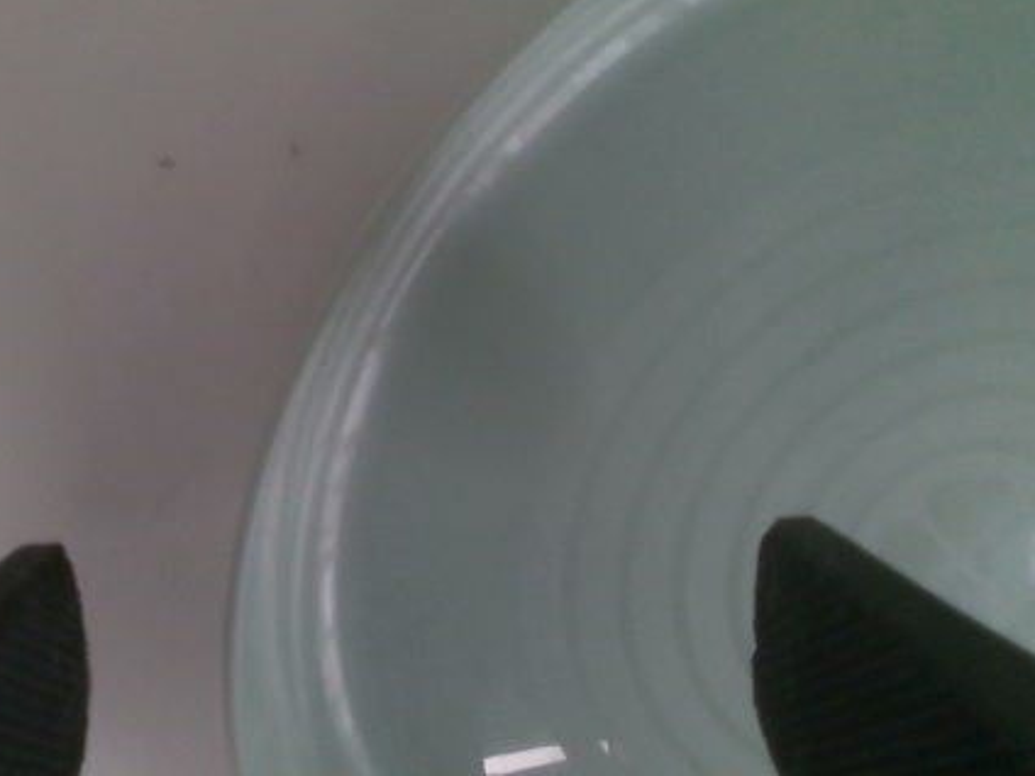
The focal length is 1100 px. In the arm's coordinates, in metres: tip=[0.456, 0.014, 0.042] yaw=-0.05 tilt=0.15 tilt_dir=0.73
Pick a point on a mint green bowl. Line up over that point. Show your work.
Mint green bowl: pixel (757, 289)
Where the gripper would land: (412, 524)
Offset right in the image ≈ 0.044 m
Offset up in the image ≈ 0.027 m
Image right, in the arm's axes = (cos(yaw), sin(yaw)) = (cos(-0.05), sin(-0.05)) = (0.999, -0.050)
Image up, in the arm's axes = (-sin(yaw), cos(yaw)) = (0.050, 0.999)
Move = offset right × image right + offset up × image up = 0.044 × (0.999, -0.050) + 0.027 × (0.050, 0.999) = (0.045, 0.025) m
Target = tip + move = (0.456, 0.014) + (0.045, 0.025) = (0.501, 0.039) m
Distance to move = √(0.045² + 0.025²) = 0.051 m
Lined up before moving (within 0.02 m)? 0.051 ≥ 0.02, so no
